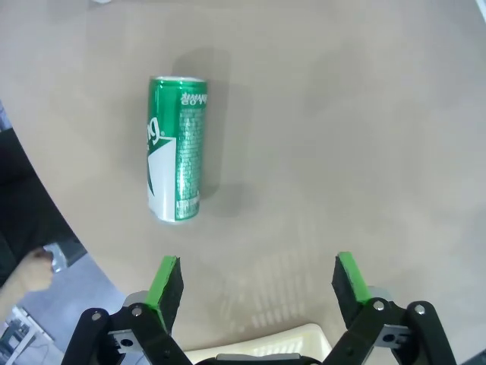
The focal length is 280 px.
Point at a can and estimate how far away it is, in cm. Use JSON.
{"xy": [178, 99], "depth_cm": 21.2}
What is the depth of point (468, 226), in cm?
26.7
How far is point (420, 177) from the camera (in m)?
0.26
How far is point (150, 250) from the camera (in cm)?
32.6
